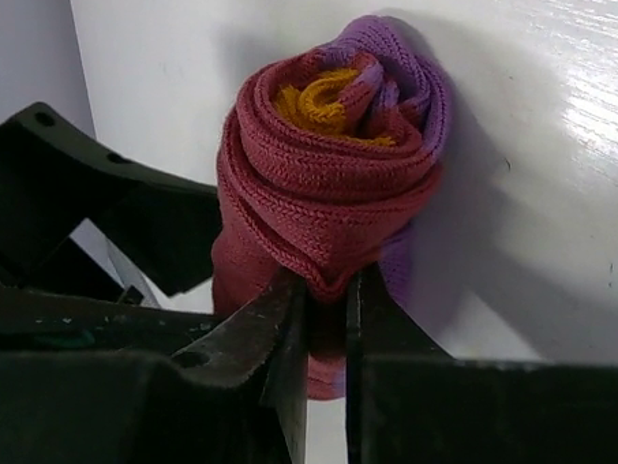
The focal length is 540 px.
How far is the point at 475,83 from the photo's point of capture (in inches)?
4.65

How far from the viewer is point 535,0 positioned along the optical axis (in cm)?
9.9

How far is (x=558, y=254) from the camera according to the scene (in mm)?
112

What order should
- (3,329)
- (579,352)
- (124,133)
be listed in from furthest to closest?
(124,133)
(3,329)
(579,352)

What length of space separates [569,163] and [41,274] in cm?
19.8

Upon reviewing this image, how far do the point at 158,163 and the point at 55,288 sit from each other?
0.593 feet

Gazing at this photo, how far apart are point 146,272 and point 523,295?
0.17 m

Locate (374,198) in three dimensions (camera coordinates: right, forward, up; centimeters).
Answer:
(1.5, 12.3, 0.8)

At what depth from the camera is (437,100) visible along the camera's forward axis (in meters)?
0.12

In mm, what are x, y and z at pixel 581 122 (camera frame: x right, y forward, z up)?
(53, 98, 21)

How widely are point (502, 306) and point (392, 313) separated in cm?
5.0

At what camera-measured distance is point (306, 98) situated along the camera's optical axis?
0.425ft

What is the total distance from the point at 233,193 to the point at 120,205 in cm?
10.5

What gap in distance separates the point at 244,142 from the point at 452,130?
51 mm

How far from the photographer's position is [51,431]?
0.03 metres

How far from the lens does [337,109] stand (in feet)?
0.41

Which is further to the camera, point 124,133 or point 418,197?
point 124,133

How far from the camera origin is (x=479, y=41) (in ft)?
0.37

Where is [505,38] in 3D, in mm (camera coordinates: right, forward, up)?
(41, 107, 41)

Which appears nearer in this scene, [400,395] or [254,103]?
[400,395]

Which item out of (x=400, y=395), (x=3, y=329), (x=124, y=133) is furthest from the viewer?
(x=124, y=133)

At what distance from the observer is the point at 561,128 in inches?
4.03

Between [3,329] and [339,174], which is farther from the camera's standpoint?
[3,329]
